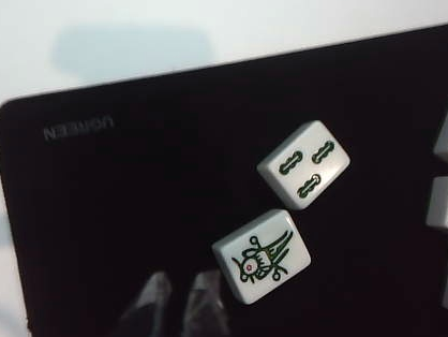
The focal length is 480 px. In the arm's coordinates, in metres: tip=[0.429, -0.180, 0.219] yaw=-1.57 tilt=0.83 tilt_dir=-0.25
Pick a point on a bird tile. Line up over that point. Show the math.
Bird tile: at (260, 257)
Where the gripper would land: (116, 265)
Offset right in the image ~ 0.073 m
Offset up in the image ~ 0.006 m
Image right, in the arm's axes = (cos(yaw), sin(yaw)) = (cos(-1.57), sin(-1.57)) = (0.001, -1.000)
Image up, in the arm's axes = (-sin(yaw), cos(yaw)) = (1.000, 0.001)
Move = offset right * image right + offset up * image up = 0.073 * (0.001, -1.000) + 0.006 * (1.000, 0.001) = (0.006, -0.073) m
Target = tip + move = (0.429, -0.180) + (0.006, -0.073) = (0.435, -0.253) m
Length of the move = sqrt(0.006**2 + (-0.073)**2) = 0.073 m
Lined up already (within 0.02 m)? 0.073 >= 0.02, so no
